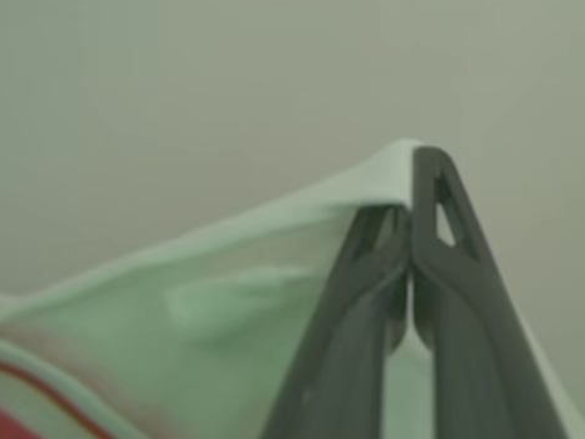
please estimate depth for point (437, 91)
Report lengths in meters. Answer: 0.338 m or so.
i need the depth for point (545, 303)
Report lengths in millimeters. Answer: The camera is 421 mm from point (545, 303).
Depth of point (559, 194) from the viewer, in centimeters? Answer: Around 39.5 cm.
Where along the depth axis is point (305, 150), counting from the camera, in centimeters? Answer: Point (305, 150) sits about 32.2 cm away.
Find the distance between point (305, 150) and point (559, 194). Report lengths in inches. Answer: I get 7.6 in.
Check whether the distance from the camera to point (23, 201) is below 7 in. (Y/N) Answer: N
